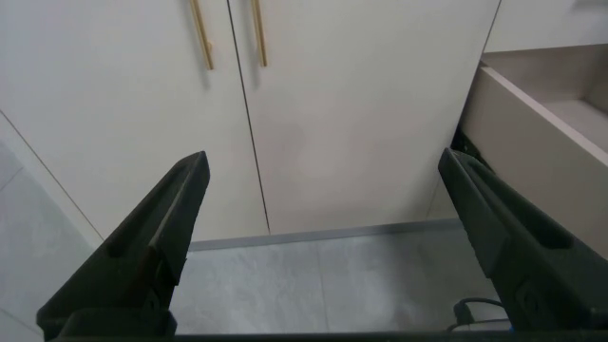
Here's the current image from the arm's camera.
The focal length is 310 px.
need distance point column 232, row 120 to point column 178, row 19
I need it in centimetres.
around 17.4 centimetres
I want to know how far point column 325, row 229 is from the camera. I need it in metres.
around 0.783 metres
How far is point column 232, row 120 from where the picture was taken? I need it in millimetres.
around 546 millimetres
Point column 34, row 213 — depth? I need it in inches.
around 23.0 inches
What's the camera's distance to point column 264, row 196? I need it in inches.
around 26.8 inches
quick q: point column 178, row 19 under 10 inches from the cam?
no
